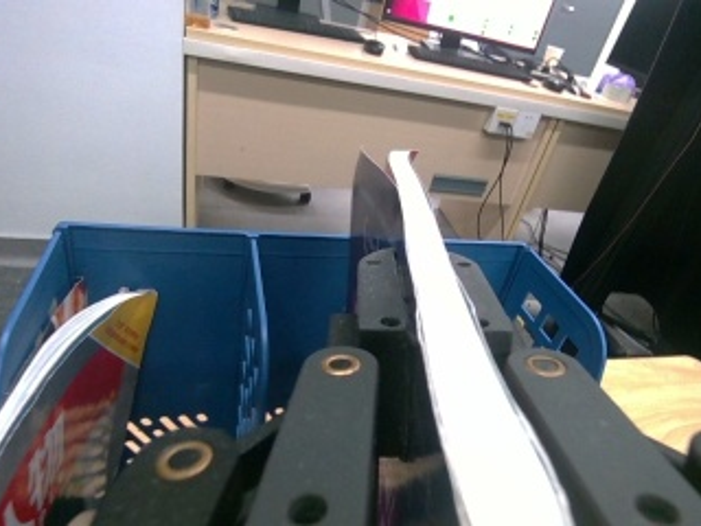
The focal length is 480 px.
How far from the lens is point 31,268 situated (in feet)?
4.76

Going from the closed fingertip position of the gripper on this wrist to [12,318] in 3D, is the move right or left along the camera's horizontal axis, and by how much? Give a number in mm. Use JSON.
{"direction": "left", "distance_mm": 127}

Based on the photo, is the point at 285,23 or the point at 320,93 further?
the point at 285,23

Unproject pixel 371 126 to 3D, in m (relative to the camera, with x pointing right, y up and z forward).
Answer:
(0.066, 0.427, 1.475)

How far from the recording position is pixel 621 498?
48 mm

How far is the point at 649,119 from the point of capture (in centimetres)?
137.9

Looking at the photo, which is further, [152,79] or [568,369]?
[152,79]

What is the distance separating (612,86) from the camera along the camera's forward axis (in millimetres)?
1757

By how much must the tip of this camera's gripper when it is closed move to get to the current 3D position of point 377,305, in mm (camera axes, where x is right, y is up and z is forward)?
(-9, -2, -22)

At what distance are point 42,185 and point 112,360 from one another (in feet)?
4.57

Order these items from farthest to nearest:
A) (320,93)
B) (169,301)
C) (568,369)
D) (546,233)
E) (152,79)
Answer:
(546,233), (320,93), (152,79), (169,301), (568,369)

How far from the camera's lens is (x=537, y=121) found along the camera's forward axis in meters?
1.57

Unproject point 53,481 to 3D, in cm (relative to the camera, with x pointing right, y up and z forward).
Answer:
(-11.5, -8.4, 18.6)

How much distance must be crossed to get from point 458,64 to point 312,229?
0.84 meters

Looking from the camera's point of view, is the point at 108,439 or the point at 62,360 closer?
the point at 62,360

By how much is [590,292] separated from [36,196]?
180.2 cm

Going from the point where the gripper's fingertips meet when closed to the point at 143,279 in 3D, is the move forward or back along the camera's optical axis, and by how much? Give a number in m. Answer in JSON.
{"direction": "forward", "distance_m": 0.123}

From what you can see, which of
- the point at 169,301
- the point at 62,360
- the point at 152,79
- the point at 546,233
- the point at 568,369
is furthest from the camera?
the point at 546,233

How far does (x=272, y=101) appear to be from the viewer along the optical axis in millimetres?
1375

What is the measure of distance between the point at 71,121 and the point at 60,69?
135mm

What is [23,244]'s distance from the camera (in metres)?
1.44

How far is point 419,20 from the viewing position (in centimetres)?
167.7

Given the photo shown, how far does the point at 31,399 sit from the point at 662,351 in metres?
1.95

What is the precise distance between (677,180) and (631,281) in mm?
401

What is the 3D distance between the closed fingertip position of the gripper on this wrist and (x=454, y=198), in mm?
1646

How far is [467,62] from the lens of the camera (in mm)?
1580

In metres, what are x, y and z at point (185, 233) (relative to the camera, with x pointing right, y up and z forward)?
(-0.078, 0.014, 0.227)
